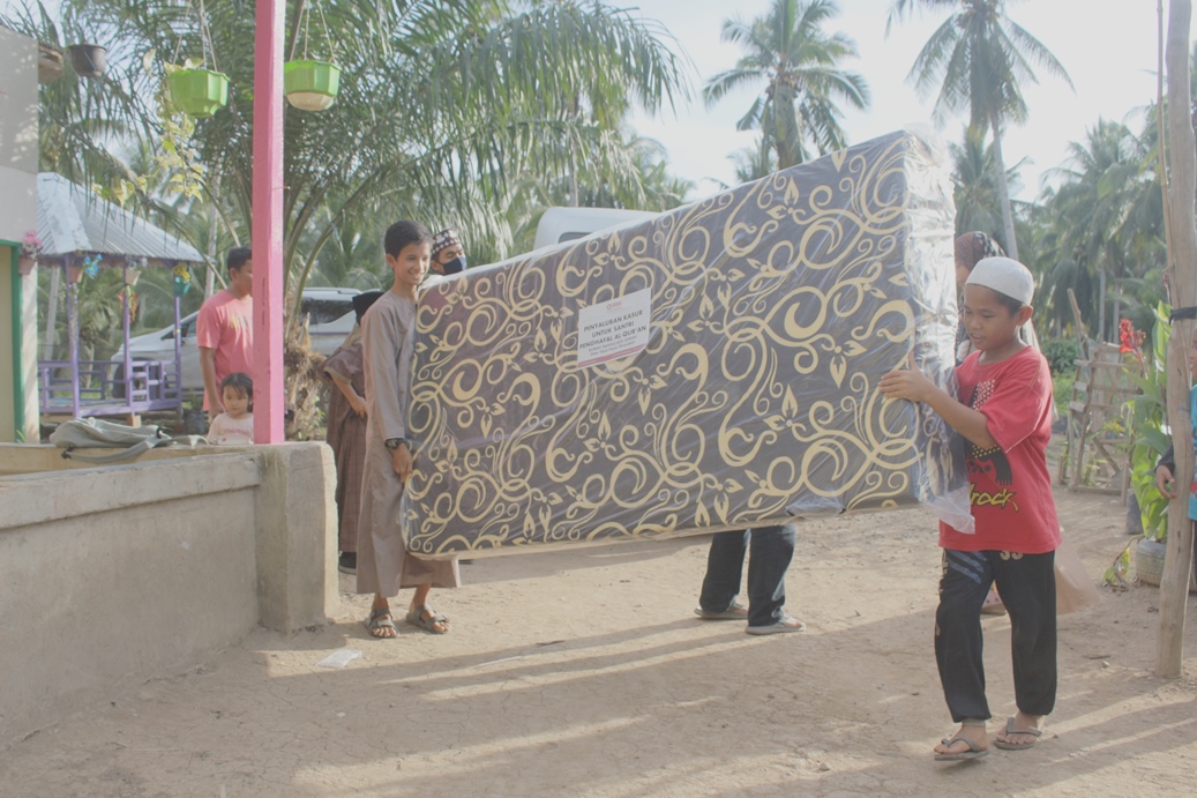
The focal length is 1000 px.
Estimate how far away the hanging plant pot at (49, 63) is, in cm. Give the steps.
Endpoints: (45, 43), (44, 83)
Actual size ~ 29.6 cm
Size in the image = sqrt((45 - 44)**2 + (83 - 43)**2) = 40 px
Depth = focal length * actual size / size in the image = 1000 * 29.6 / 40 = 740.0 cm
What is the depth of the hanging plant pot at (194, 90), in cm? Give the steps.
Endpoints: (168, 87), (228, 87)
Actual size ~ 33.5 cm
Size in the image = 228 - 168 = 60 px
Depth = focal length * actual size / size in the image = 1000 * 33.5 / 60 = 558.3 cm
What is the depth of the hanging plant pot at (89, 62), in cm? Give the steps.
Endpoints: (68, 53), (106, 53)
Actual size ~ 27.1 cm
Size in the image = 106 - 68 = 38 px
Depth = focal length * actual size / size in the image = 1000 * 27.1 / 38 = 713.2 cm
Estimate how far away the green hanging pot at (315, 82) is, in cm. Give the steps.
Endpoints: (283, 85), (339, 85)
Actual size ~ 31.1 cm
Size in the image = 339 - 283 = 56 px
Depth = focal length * actual size / size in the image = 1000 * 31.1 / 56 = 555.4 cm
